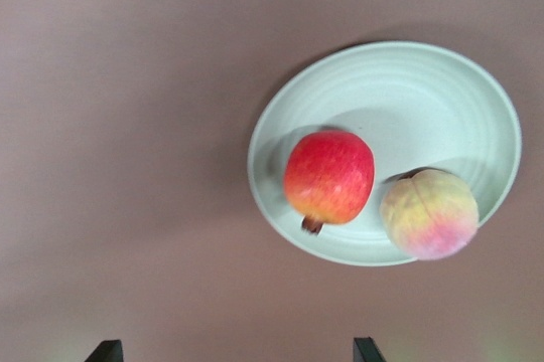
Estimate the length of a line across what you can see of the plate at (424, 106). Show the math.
True size: about 22.8 cm
Edge pixels: (263, 214), (503, 89)
Size in the image = sqrt((503 - 263)^2 + (214 - 89)^2) = 271 px
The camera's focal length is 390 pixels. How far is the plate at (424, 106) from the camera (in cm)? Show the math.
Depth = focal length * true size / size in the image = 390 * 22.8 / 271 = 32.8 cm
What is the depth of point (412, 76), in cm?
30.6
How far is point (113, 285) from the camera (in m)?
0.530
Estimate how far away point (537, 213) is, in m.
0.372
